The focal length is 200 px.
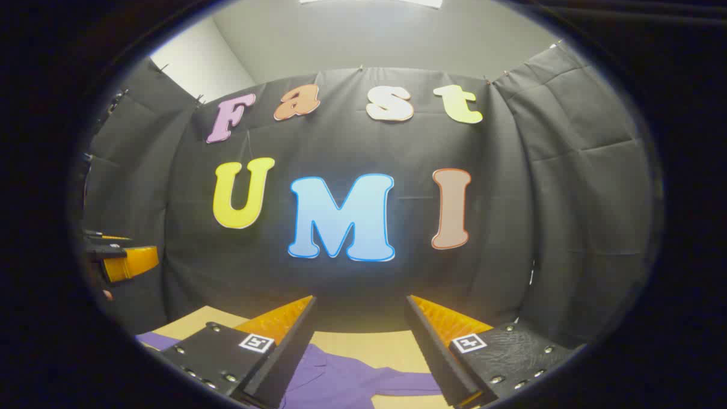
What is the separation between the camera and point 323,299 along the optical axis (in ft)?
1.987

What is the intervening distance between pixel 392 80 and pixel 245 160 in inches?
34.66

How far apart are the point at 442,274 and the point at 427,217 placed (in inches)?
10.10

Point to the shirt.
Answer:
(342, 382)

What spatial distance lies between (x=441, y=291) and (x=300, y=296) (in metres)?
0.528

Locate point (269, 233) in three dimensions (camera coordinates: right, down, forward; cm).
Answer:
(-34.2, 11.5, 63.4)

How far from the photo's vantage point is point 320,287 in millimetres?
608

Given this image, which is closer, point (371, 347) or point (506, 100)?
point (371, 347)

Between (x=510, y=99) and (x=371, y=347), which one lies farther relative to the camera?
(x=510, y=99)

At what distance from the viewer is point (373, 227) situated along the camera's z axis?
0.635m

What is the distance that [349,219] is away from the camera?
2.093ft

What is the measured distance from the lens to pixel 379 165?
70.0 cm

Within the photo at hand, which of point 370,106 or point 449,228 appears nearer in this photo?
point 449,228

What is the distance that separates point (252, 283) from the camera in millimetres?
601

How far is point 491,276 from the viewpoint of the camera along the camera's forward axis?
60.7 cm

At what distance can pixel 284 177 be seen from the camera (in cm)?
68.5

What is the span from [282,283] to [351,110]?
85.8 centimetres

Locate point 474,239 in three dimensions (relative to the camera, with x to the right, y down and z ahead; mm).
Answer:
(436, 151, 657)
